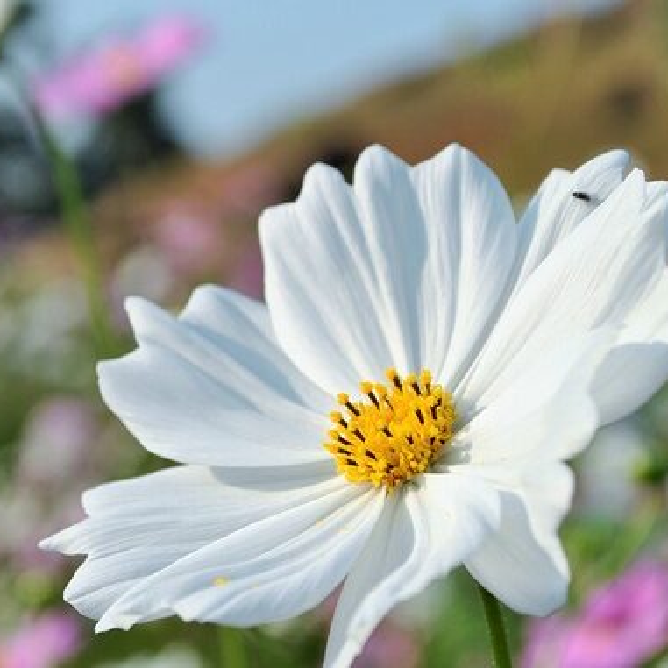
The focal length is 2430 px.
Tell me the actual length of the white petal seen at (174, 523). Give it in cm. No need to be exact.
roughly 4 cm
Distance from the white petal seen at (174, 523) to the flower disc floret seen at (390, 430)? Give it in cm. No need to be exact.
roughly 3 cm
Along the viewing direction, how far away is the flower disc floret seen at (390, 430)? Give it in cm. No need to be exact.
roughly 33 cm
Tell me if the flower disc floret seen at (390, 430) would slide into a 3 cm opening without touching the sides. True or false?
true
